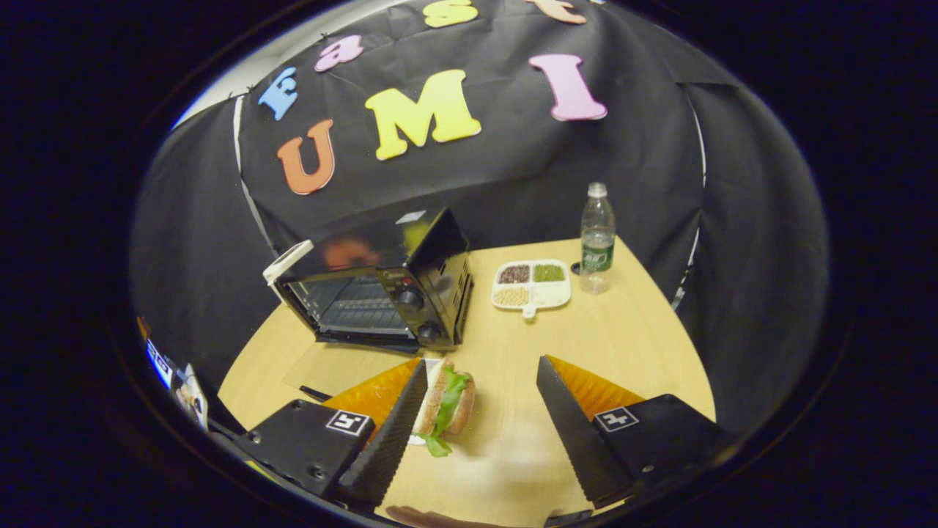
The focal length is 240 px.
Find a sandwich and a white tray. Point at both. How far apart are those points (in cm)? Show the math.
Sandwich: at (444, 411), depth ≈ 18.5 cm
White tray: at (548, 294), depth ≈ 44.0 cm
Difference in the image plane ≈ 20.1 cm
Depth difference = 44.0 − 18.5 = 25.5 cm
Total distance = √(difference in the image plane² + depth difference²) = √(20.1² + 25.5²) = 32.5 cm
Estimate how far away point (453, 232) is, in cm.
47.0
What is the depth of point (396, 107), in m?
0.514
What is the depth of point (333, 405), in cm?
7.5
